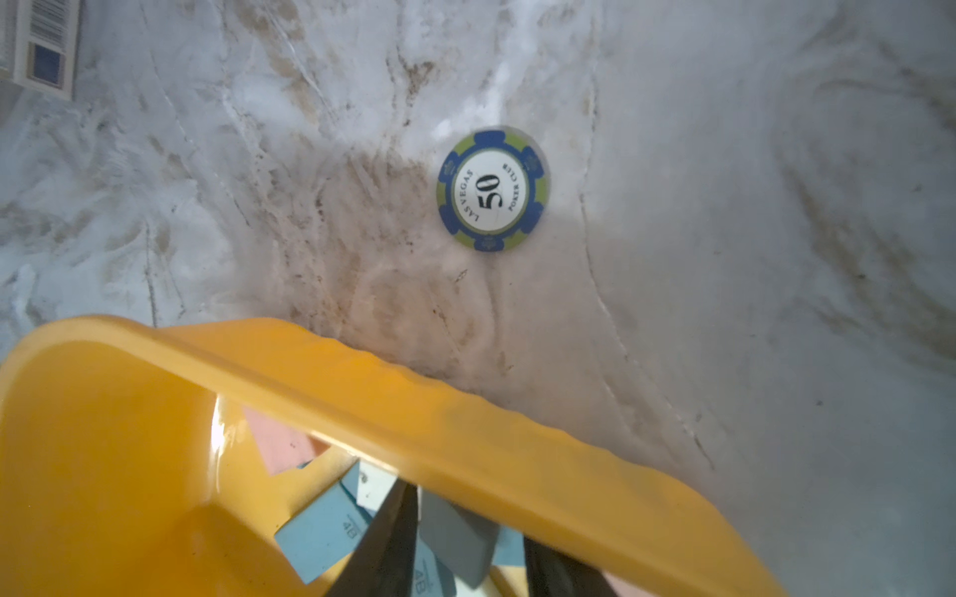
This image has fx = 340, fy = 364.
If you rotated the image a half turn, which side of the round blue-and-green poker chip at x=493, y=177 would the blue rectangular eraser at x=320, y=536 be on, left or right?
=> right
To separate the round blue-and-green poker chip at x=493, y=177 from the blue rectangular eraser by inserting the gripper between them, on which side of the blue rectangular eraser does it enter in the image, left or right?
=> right
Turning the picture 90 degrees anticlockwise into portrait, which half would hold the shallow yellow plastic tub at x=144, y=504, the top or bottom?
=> bottom
